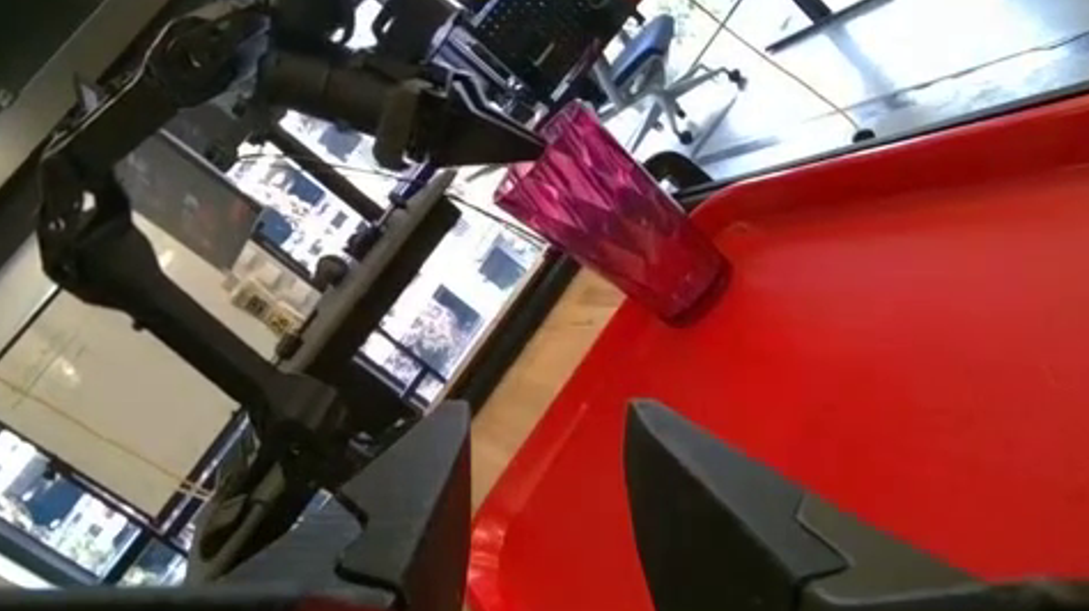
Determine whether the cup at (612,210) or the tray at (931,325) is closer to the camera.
tray
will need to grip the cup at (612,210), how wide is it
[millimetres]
71
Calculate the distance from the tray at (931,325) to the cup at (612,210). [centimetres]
20.2
